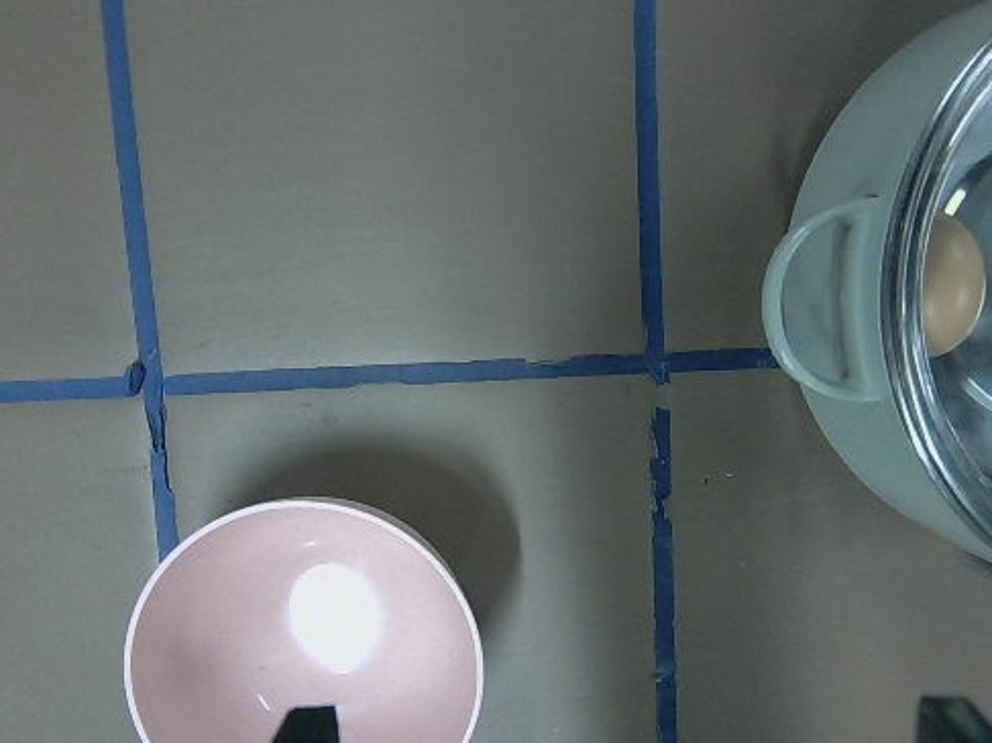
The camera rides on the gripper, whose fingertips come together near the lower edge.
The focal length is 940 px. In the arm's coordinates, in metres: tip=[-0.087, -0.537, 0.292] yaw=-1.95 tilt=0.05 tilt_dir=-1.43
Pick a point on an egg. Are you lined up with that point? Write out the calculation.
Egg: pixel (956, 263)
Where the gripper would land: (551, 452)
Offset right in the picture ≈ 0.160 m
Offset up in the picture ≈ 0.085 m
Picture right, in the arm's axes = (cos(yaw), sin(yaw)) = (cos(-1.95), sin(-1.95)) = (-0.370, -0.929)
Picture up, in the arm's axes = (-sin(yaw), cos(yaw)) = (0.929, -0.370)
Move = offset right × picture right + offset up × picture up = 0.160 × (-0.370, -0.929) + 0.085 × (0.929, -0.370) = (0.020, -0.180) m
New position = tip + move = (-0.087, -0.537) + (0.020, -0.180) = (-0.067, -0.717) m
Distance to move = √(0.020² + (-0.180)²) = 0.181 m
Lined up (within 0.02 m)? 0.181 ≥ 0.02, so no
